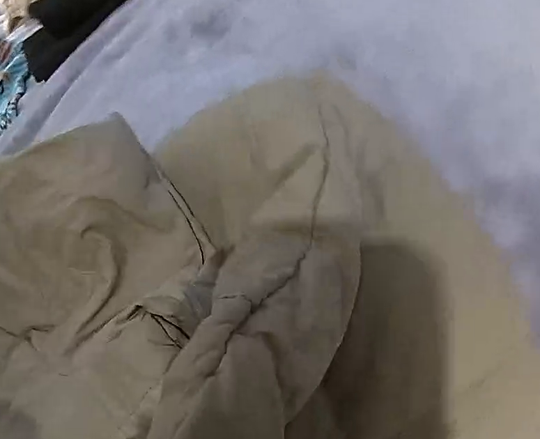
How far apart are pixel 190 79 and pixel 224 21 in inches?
3.44

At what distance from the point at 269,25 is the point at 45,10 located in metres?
0.446

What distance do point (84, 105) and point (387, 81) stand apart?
0.382 metres

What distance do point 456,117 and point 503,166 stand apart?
0.155ft

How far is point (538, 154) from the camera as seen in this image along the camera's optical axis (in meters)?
0.218

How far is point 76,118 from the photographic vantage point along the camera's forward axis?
0.501 meters

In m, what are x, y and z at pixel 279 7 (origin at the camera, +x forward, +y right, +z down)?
(0.403, 0.016, -0.219)

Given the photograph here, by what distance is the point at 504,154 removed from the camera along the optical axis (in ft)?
0.752

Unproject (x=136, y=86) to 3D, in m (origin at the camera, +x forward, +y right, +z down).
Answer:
(0.460, -0.145, -0.157)

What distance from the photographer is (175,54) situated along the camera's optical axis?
0.449 m

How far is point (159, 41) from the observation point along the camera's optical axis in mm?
482

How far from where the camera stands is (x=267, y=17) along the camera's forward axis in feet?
1.321

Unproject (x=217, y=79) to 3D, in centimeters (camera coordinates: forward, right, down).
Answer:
(39.0, -4.6, -13.4)

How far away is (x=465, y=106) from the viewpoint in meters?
0.256

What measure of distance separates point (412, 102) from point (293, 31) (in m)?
0.151

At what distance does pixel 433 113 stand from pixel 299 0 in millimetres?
209

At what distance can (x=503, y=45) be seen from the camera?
262mm

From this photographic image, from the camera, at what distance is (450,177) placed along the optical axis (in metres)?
0.240
